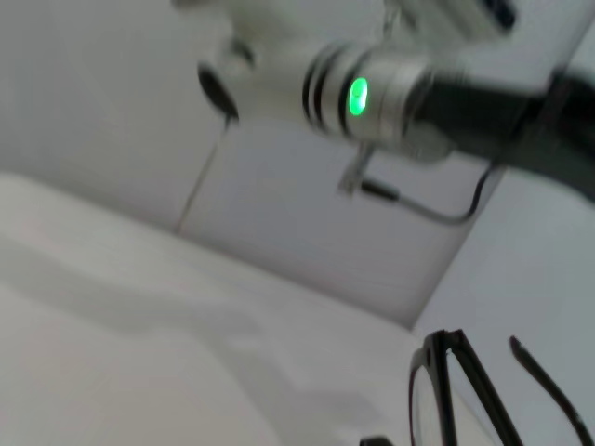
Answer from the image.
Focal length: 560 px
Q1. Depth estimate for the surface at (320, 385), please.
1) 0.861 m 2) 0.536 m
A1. 2

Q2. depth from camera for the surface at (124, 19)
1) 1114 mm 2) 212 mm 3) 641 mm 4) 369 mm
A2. 3

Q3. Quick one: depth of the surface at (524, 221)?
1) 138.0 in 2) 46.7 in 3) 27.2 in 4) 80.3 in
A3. 3

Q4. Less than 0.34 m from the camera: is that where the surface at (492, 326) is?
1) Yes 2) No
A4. 2

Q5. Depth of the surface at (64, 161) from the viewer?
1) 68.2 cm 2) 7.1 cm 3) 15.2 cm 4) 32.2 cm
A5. 1

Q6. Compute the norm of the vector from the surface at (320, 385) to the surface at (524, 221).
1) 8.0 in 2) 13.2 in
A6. 2

